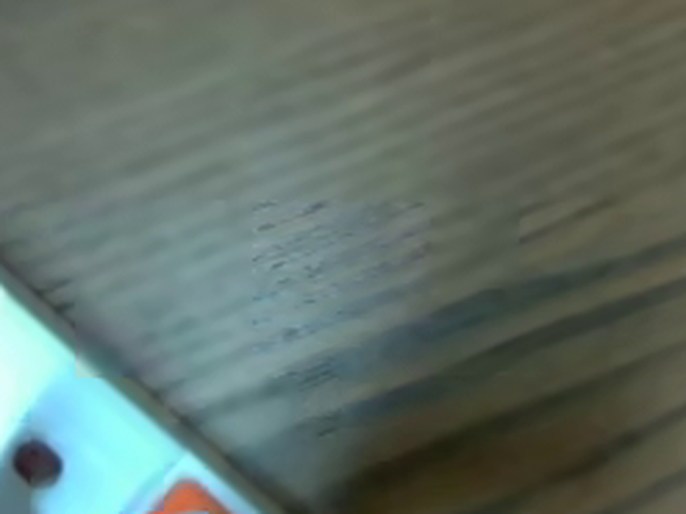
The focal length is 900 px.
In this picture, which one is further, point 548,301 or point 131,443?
point 548,301

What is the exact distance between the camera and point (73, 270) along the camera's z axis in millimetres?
155

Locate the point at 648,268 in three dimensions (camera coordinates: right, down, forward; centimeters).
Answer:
(5.3, 0.2, 15.3)

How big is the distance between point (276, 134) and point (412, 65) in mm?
27

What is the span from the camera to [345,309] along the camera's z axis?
15.3 cm

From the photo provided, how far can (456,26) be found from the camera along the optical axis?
0.16 metres

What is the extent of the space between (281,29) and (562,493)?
0.305 ft

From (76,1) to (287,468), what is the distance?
0.09 metres

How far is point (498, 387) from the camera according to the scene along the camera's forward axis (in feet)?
0.49

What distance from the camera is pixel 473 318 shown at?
0.15 meters

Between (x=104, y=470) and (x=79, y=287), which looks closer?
(x=104, y=470)

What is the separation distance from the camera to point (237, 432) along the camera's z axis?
0.15 meters

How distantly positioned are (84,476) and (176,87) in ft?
0.22

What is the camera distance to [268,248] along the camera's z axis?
0.15 m

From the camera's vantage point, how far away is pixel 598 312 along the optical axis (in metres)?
0.15

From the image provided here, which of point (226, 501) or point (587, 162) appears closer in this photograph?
point (226, 501)

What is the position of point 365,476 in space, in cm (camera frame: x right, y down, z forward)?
(0.4, 3.5, 14.9)

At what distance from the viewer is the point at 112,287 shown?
15.5 centimetres

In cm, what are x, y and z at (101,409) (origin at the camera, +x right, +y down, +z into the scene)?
(-3.4, 2.1, 13.3)

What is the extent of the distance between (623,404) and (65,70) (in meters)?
0.11

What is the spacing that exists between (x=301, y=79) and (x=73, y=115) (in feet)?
0.13
